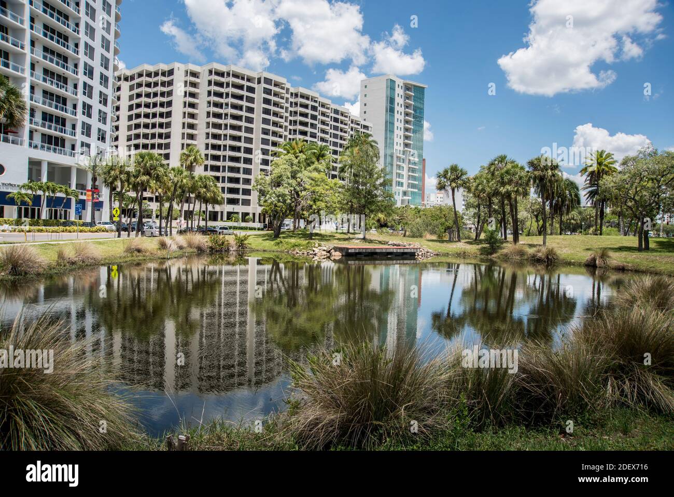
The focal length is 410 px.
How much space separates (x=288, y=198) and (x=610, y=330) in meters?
49.9

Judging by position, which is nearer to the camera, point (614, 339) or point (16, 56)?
point (614, 339)

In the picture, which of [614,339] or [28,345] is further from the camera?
[614,339]

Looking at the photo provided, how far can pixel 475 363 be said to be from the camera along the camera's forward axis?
683 centimetres

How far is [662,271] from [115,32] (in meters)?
84.4

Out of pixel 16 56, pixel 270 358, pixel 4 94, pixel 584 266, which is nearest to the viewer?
pixel 270 358

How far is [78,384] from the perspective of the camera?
5.67 m

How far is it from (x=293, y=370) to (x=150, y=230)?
60475 mm

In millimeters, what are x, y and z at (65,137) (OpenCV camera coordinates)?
(-38833, -15844, 58875)

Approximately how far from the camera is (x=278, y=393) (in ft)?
27.8

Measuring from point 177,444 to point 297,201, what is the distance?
5289 centimetres

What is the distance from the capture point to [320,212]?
6206 centimetres

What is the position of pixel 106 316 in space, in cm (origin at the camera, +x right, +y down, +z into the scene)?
(-814, 238, 1453)

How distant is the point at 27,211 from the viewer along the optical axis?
5191 cm

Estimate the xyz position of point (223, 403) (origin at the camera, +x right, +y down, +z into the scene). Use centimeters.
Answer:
(-220, 300, 801)

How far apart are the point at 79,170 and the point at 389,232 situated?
5188 centimetres

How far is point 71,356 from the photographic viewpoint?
6.32 m

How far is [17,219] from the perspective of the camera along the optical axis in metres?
44.8

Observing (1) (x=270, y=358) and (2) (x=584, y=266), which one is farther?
(2) (x=584, y=266)

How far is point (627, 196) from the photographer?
42250mm

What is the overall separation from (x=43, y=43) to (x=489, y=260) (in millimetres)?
64187

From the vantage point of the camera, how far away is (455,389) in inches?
262
